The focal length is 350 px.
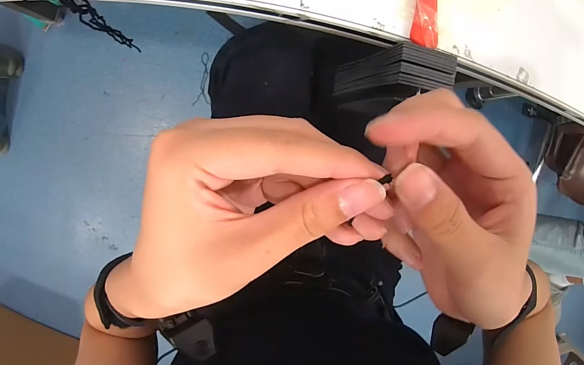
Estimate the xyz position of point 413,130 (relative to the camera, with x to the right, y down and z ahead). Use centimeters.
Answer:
(4.2, -1.8, 11.4)

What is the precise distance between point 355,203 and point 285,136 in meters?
0.034

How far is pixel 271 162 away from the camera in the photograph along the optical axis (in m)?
0.117

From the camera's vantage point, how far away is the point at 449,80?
15.5cm

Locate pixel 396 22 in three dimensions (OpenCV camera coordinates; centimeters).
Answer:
(5.4, -8.2, 15.9)

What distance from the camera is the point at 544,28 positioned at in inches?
6.66

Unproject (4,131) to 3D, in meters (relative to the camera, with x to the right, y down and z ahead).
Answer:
(-0.835, -0.137, 0.739)

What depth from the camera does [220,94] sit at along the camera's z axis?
0.491 meters

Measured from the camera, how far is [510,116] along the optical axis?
3.144 feet

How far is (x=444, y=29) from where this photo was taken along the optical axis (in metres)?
0.162

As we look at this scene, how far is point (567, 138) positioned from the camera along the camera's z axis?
1.925 ft

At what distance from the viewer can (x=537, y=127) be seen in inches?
39.18

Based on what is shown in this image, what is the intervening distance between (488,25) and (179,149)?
0.181 m

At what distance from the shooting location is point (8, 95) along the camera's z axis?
0.747 meters

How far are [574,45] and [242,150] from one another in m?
0.246

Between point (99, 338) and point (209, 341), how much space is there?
12.3cm
